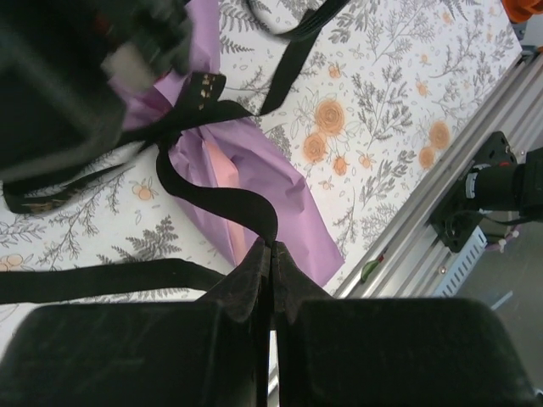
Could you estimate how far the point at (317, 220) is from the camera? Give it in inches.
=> That's 11.3 inches.
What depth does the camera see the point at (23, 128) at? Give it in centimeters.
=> That's 8.7 centimeters.
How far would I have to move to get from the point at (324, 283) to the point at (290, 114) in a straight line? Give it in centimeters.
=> My estimate is 17.5 centimeters.
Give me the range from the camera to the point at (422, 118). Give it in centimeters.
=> Its depth is about 43.5 centimeters.
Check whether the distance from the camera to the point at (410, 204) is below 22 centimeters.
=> No.
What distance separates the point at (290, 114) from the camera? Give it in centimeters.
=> Close to 34.8 centimeters.
